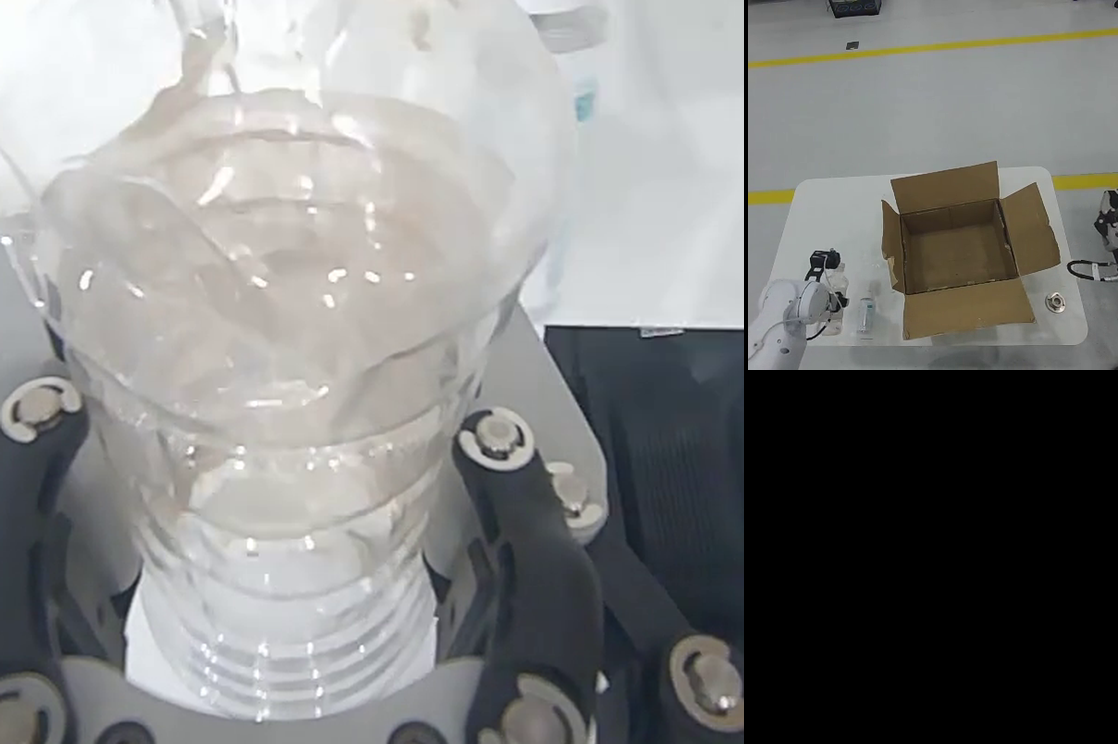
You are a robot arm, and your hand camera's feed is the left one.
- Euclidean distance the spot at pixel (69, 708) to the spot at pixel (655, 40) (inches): 8.7
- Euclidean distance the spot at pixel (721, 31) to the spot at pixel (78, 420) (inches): 8.2
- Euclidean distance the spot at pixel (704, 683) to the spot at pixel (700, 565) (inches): 28.1
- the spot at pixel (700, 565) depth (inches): 28.6
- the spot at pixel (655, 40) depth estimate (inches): 8.1
